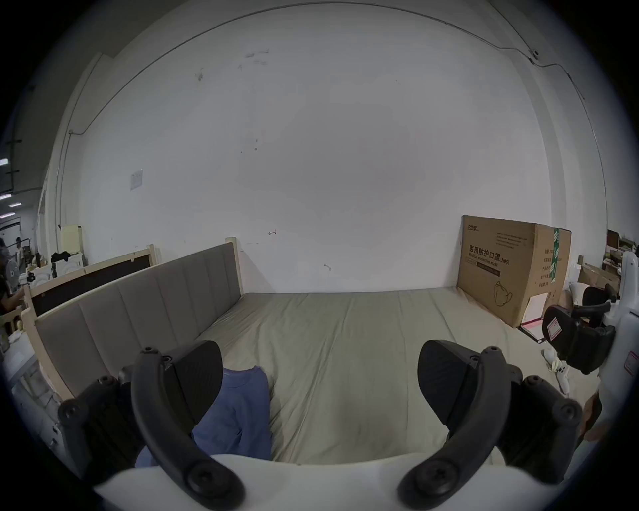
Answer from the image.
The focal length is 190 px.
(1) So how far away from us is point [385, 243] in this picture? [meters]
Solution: Roughly 1.086 m
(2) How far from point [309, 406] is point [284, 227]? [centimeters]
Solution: Roughly 93.4 cm
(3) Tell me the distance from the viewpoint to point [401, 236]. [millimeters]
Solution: Roughly 1068 mm
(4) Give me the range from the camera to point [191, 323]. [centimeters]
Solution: Roughly 66.6 cm
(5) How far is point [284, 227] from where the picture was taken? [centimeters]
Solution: Roughly 111.3 cm
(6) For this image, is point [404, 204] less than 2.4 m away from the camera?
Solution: Yes
